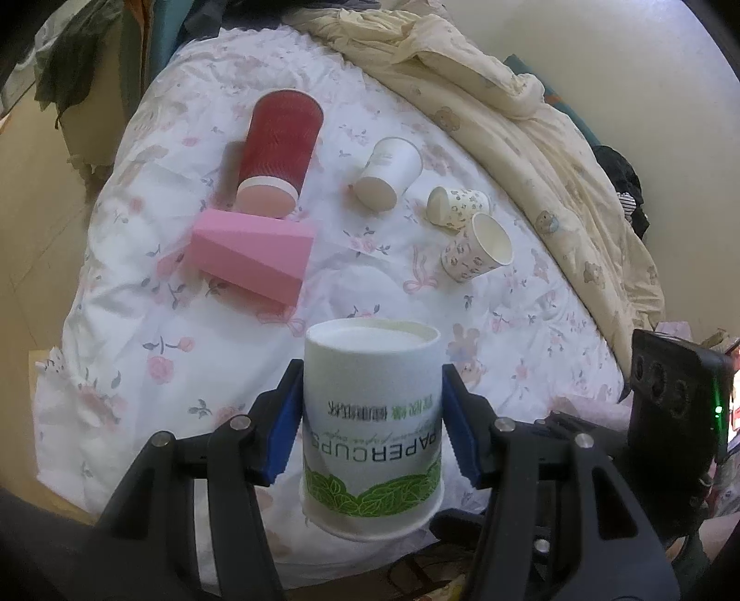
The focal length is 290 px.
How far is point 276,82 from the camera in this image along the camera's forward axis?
0.36 metres

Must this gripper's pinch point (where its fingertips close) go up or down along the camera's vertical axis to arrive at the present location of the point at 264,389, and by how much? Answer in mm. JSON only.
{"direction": "down", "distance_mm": 36}

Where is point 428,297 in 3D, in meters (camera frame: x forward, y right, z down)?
(0.319, 0.064, 0.001)

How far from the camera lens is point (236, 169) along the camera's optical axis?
0.826 feet

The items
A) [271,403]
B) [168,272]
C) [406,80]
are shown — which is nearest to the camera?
[271,403]

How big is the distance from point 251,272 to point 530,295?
15.66 inches

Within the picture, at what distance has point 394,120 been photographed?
0.46 m

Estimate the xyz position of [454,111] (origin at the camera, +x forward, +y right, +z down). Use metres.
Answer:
(0.462, 0.163, -0.367)

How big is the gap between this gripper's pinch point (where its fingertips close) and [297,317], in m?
0.13

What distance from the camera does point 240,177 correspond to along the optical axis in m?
0.23

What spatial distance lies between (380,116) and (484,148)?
210 millimetres

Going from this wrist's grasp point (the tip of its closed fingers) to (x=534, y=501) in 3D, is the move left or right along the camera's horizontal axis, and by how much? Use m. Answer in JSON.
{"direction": "right", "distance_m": 0.037}

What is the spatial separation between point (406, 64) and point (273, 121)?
0.42 m

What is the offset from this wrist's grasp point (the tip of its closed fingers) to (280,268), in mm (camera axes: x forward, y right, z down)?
(64, -65, -55)

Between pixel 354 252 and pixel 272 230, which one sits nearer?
pixel 272 230

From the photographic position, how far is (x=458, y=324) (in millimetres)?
321

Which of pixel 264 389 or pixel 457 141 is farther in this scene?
pixel 457 141

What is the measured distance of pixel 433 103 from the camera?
1.540ft

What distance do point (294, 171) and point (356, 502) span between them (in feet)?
0.84

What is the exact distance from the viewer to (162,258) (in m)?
0.18

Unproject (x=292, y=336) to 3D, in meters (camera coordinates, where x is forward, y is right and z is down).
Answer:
(0.227, -0.066, 0.033)

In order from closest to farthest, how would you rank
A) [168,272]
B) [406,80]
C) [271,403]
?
1. [271,403]
2. [168,272]
3. [406,80]

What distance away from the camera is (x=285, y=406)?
0.282ft

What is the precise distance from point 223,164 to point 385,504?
30.8 centimetres

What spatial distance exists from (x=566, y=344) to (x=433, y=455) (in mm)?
428

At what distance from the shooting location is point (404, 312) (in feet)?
0.97

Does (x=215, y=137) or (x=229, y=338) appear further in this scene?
(x=215, y=137)
